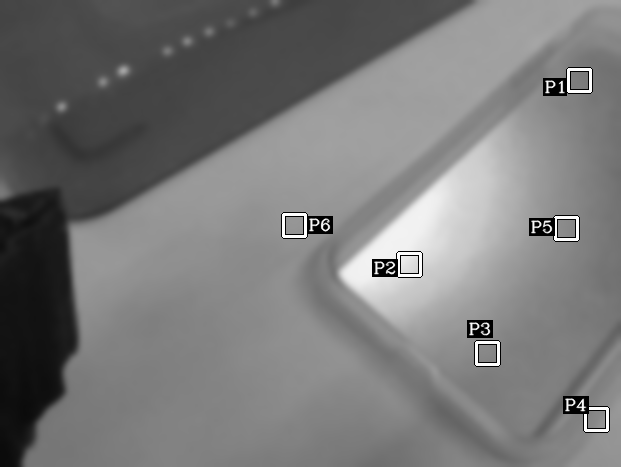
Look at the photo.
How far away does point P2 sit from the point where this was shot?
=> Point P2 lies at roughly 19.2 cm from the camera.
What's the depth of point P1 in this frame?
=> In camera coordinates, point P1 has a depth of 23.0 cm.
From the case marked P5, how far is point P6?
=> From the case marked P5 to point P6 it is 7.7 cm.
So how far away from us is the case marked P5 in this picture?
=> The case marked P5 appears at a camera distance of 20.1 cm.
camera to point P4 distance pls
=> Seen from the camera, point P4 lies at a depth of 17.3 cm.
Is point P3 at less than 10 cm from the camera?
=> No
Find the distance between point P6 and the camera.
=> The depth at point P6 is 19.8 cm.
